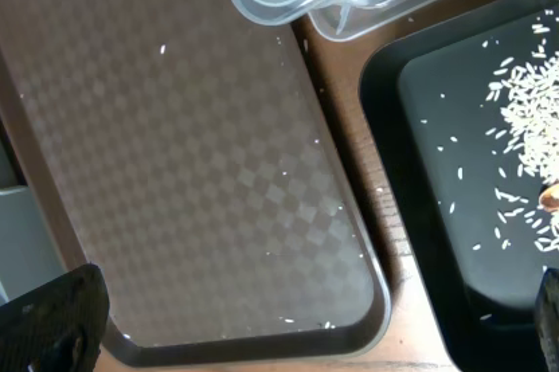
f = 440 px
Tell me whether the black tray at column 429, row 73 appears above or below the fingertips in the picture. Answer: above
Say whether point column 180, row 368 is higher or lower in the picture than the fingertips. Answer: lower
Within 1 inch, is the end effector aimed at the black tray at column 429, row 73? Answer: no
